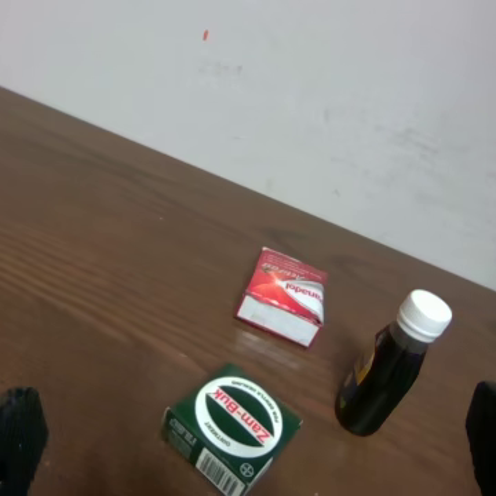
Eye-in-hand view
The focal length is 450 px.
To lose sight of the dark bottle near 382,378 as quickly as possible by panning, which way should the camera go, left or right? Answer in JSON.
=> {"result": "left"}
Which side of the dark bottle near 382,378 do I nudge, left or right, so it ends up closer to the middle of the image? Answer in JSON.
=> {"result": "right"}
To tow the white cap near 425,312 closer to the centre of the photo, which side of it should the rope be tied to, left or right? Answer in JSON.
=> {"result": "left"}
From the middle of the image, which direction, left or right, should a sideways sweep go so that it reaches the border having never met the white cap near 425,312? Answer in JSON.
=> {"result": "left"}
